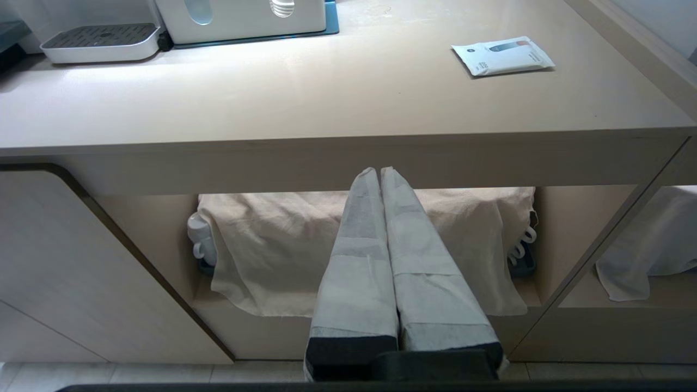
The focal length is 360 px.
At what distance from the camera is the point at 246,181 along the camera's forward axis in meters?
0.504

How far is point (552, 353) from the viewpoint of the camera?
101.2cm

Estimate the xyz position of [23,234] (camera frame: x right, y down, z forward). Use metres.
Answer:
(-0.573, 0.061, 0.622)

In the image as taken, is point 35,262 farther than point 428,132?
Yes

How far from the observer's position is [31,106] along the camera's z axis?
1.774 ft

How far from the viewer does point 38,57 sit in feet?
2.157

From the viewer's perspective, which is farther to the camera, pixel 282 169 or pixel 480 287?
pixel 480 287

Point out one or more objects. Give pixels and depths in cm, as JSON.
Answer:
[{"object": "table", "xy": [326, 109], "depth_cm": 47.8}]

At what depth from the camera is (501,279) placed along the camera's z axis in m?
0.774

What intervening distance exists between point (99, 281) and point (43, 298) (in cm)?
20.5

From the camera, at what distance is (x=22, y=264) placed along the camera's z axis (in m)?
0.702

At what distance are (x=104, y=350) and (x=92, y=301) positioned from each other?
0.365 meters

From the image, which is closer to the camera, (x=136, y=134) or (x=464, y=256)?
(x=136, y=134)

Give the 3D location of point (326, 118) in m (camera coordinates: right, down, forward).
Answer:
(-0.029, -0.107, 0.464)

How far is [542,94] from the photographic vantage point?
474 mm

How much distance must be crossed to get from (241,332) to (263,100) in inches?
26.87

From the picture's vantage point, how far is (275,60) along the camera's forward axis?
58.3cm

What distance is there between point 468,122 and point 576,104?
0.485 ft
